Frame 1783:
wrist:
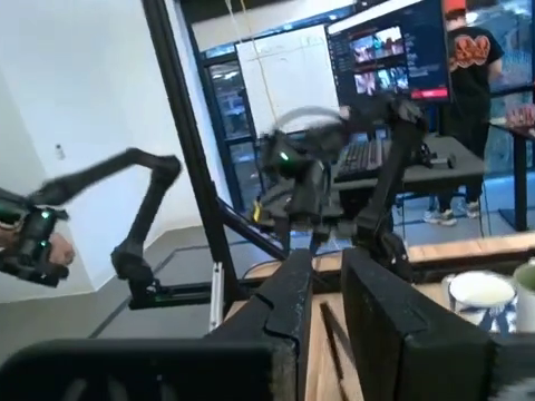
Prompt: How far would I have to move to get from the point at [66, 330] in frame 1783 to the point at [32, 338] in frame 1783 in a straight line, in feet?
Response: 0.7 feet

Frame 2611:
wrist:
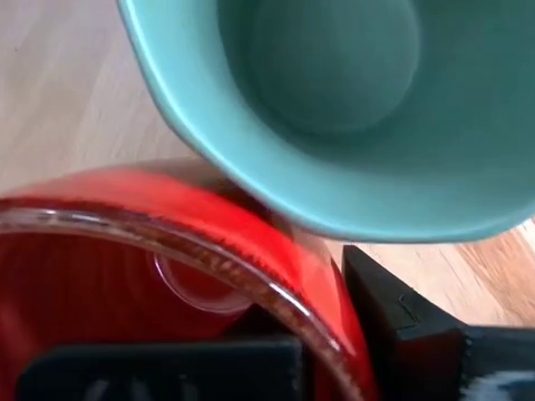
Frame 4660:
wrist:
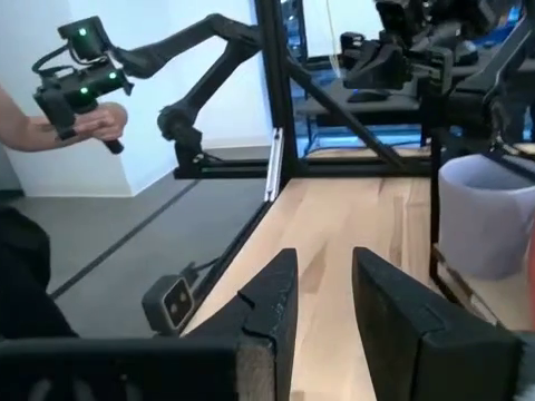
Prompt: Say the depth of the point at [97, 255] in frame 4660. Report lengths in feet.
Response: 7.9 feet

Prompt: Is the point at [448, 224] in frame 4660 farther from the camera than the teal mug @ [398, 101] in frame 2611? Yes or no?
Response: Yes

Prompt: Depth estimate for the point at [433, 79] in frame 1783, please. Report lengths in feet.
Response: 3.2 feet

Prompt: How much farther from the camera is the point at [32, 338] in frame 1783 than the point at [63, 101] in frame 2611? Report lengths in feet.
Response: 8.2 feet

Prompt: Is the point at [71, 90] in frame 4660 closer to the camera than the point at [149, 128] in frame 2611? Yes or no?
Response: No

